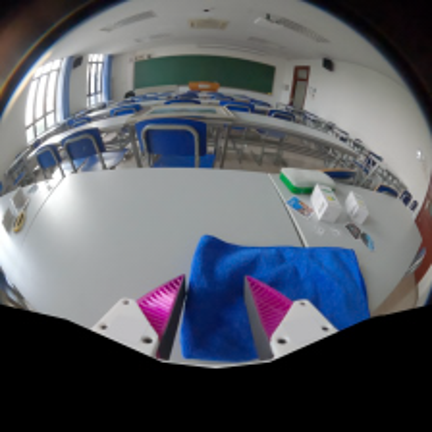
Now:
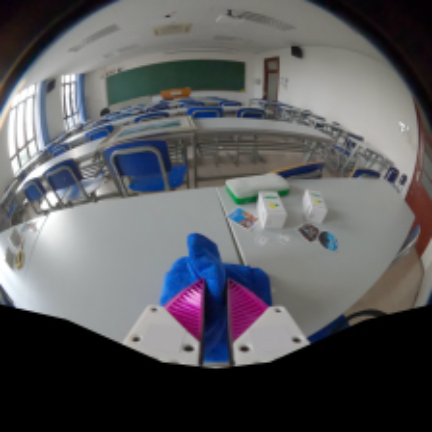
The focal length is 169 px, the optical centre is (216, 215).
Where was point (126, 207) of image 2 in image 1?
[168, 176]
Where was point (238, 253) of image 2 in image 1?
[300, 239]
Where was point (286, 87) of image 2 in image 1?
[313, 97]
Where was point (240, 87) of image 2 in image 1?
[267, 90]
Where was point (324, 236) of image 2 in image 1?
[365, 236]
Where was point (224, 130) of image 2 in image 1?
[261, 125]
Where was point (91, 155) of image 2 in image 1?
[118, 127]
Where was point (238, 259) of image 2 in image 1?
[300, 244]
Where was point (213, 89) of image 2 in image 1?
[240, 88]
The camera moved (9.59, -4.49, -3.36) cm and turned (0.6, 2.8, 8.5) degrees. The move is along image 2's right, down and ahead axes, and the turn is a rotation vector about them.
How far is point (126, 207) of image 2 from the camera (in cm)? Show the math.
Same point in image 1: (168, 176)
Lens distortion: too large to triangulate
Estimated depth ≈ 38.9 cm
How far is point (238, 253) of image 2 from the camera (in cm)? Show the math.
Same point in image 1: (300, 239)
Lens distortion: too large to triangulate
Estimated depth ≈ 30.6 cm
